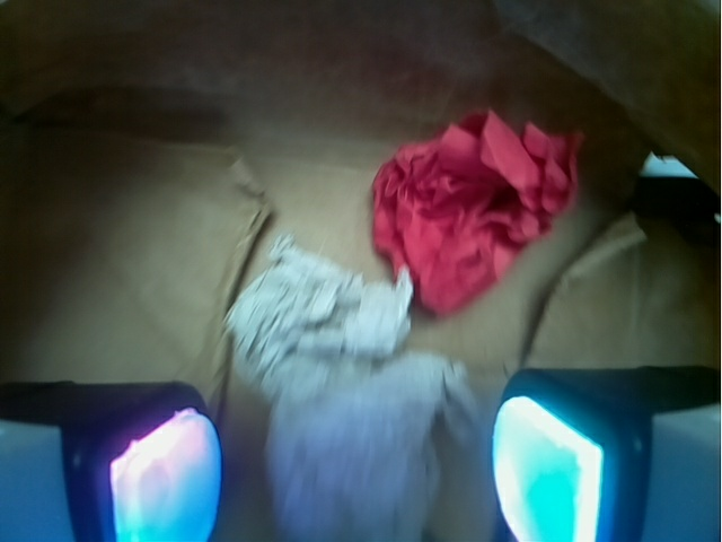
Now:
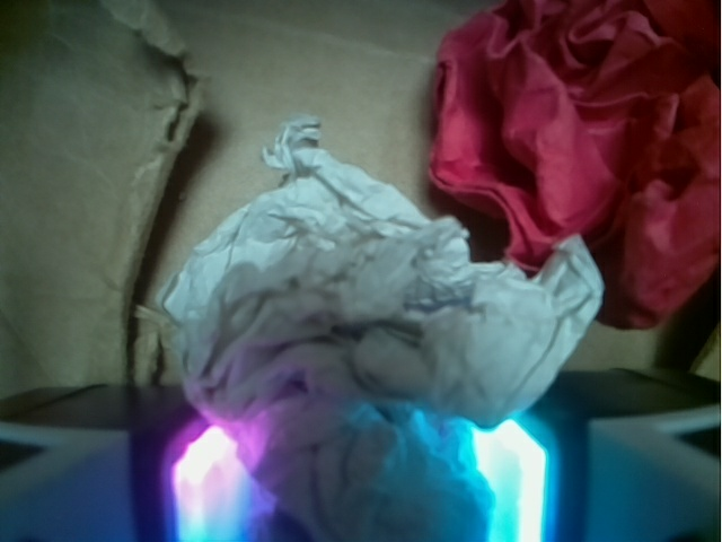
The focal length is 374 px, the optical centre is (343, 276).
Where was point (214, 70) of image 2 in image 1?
[266, 188]
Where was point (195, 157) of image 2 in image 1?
[259, 233]
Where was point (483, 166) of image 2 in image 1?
[397, 235]
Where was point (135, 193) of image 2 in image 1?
[233, 254]
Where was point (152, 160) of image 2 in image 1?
[245, 239]
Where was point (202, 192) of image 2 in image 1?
[263, 251]
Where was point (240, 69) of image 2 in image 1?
[279, 187]
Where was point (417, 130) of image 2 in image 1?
[373, 211]
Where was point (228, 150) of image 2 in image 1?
[275, 229]
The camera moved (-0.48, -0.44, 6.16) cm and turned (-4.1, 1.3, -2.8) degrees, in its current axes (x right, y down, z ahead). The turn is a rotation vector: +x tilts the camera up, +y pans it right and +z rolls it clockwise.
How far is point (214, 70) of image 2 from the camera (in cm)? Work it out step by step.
In image 1: (266, 188)
Lens distortion: small
With the camera's turn undone = (266, 188) rotated by (4.1, -1.3, 2.8) degrees = (261, 155)
Shift in y = 155 − 70 = 85 px
Pixels from centre = 155 − 276 = -121 px
Depth = (focal length × move down − pixels from centre × move ahead) / shift = (374 × (-0.44) − (-121) × 6.16) / 85 = (-164.56 − (-745.36)) / 85 = 580.8 / 85 = 6.8 cm
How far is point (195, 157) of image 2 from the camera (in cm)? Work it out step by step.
In image 1: (259, 233)
Lens distortion: small
With the camera's turn undone = (259, 233) rotated by (4.1, -1.3, 2.8) degrees = (252, 201)
Shift in x = 252 − 195 = 57 px
Pixels from centre = 252 − 343 = -91 px
Depth = (focal length × move right − pixels from centre × move ahead) / shift = (374 × (-0.48) − (-91) × 6.16) / 57 = (-179.52 − (-560.56)) / 57 = 381.04 / 57 = 6.7 cm
